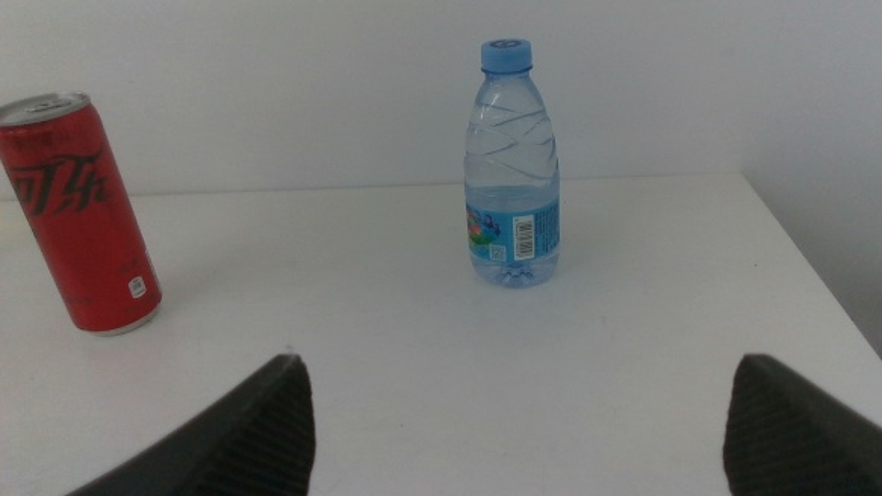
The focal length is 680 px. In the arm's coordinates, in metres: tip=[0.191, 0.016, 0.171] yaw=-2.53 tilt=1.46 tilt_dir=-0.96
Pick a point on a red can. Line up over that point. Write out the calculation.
Red can: at (55, 148)
Where the gripper would land: below the picture
Offset right in the picture ≈ -0.254 m
Offset up in the picture ≈ 0.278 m
Picture right, in the arm's axes = (cos(yaw), sin(yaw)) = (cos(-2.53), sin(-2.53)) = (-0.819, -0.574)
Picture up, in the arm's axes = (-sin(yaw), cos(yaw)) = (0.574, -0.819)
Move = offset right × picture right + offset up × picture up = -0.254 × (-0.819, -0.574) + 0.278 × (0.574, -0.819) = (0.368, -0.082) m
New position = tip + move = (0.191, 0.016) + (0.368, -0.082) = (0.559, -0.066) m
Length of the move = √(0.368² + (-0.082)²) = 0.377 m
Already lined up (within 0.02 m)? 0.377 ≥ 0.02, so no
